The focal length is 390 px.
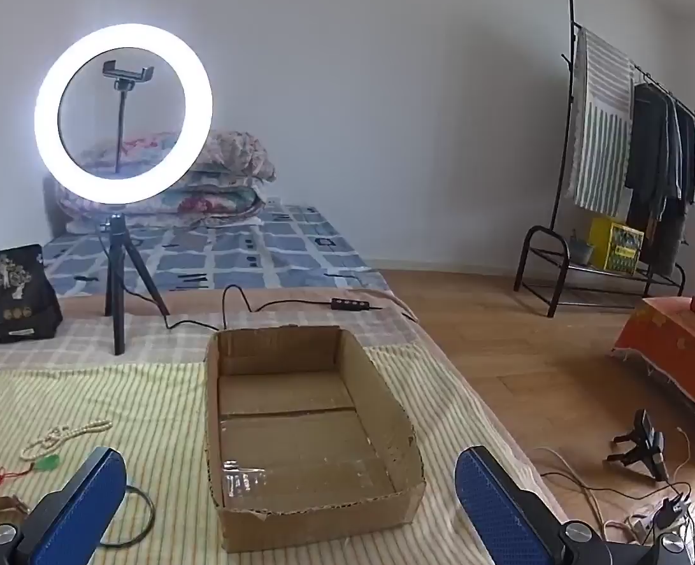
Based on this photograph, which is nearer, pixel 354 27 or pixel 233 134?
pixel 233 134

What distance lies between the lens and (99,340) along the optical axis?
0.504m

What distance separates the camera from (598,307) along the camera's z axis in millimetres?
1952

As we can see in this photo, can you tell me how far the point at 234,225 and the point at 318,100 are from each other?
2.543 ft

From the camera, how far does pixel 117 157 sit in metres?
0.459

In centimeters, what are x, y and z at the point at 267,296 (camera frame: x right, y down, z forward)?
(-14.8, 2.5, 71.7)

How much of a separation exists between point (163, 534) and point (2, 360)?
0.409m

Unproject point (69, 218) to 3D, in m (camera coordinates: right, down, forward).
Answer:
(-0.933, -0.256, 1.091)

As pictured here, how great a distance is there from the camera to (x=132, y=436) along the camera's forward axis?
13.42 inches

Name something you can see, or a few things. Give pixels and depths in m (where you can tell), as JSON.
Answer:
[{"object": "open cardboard box", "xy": [309, 422], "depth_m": 0.402}, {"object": "clothes rack", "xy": [630, 167]}]

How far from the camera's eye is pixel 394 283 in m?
1.846

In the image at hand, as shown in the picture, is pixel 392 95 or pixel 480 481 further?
pixel 392 95

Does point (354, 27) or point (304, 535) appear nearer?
point (304, 535)

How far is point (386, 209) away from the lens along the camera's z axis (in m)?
1.916

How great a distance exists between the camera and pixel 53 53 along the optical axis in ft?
2.946

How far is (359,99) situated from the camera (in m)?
1.686

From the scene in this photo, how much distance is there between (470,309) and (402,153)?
2.623ft

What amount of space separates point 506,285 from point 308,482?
6.498 feet
